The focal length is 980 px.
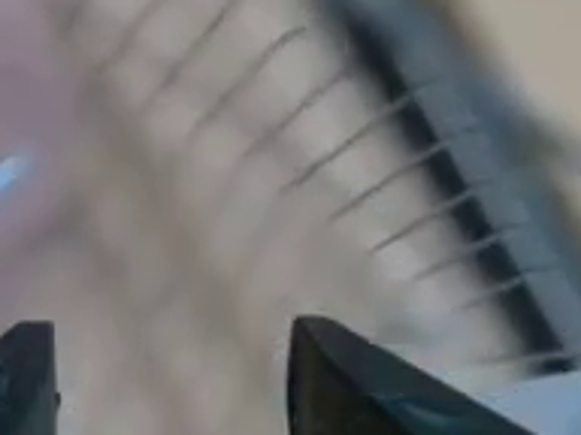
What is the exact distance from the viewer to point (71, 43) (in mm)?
483

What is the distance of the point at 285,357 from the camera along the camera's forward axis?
494mm

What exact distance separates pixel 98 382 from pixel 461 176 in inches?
9.65

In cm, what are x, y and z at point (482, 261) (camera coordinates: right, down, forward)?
(10.0, 2.4, 57.1)

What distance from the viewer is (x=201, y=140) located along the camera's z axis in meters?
0.506

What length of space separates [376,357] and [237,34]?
0.453 meters

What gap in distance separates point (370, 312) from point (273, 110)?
117mm

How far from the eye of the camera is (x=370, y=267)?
0.534 meters

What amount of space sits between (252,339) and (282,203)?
75 millimetres

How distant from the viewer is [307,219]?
1.718ft

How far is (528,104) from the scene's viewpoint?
62.2cm

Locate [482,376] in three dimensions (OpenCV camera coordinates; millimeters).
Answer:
(97, 83, 550)

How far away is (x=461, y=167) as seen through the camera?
57.9 cm

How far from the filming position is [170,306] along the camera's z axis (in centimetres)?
47.1

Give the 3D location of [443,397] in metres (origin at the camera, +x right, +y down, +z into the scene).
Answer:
(0.012, 0.015, 0.089)

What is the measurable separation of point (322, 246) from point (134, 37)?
0.477ft

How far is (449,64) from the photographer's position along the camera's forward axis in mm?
603
